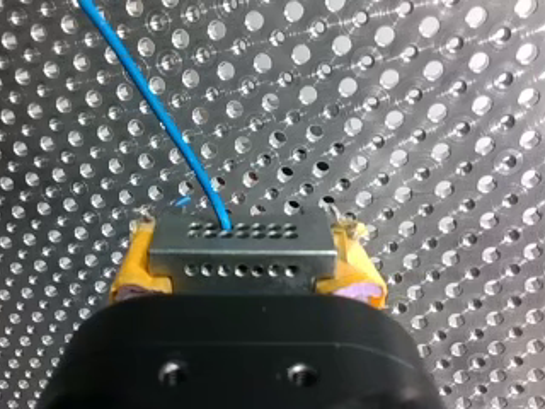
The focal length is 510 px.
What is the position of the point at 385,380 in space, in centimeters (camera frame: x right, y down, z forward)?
(1.6, 2.5, 7.4)

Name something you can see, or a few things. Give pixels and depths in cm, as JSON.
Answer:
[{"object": "grey rectangular connector", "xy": [242, 251], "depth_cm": 11.2}]

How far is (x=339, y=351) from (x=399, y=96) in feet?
0.659

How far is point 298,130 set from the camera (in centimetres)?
27.2

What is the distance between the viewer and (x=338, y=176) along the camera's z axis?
27.8 cm

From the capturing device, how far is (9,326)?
0.369m

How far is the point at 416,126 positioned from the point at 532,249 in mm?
89

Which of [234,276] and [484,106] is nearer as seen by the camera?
[234,276]

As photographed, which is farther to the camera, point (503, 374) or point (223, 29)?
point (503, 374)

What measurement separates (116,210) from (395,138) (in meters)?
0.172

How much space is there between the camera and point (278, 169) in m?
0.283

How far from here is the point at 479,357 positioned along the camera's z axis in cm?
30.6

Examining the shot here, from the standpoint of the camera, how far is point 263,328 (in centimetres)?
8.1

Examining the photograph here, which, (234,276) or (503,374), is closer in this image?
(234,276)

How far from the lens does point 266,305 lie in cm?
8.6

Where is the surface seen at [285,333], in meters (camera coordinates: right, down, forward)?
(0.002, 0.020, 0.081)

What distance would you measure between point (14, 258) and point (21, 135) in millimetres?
92

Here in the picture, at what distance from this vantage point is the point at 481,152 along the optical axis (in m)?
0.261
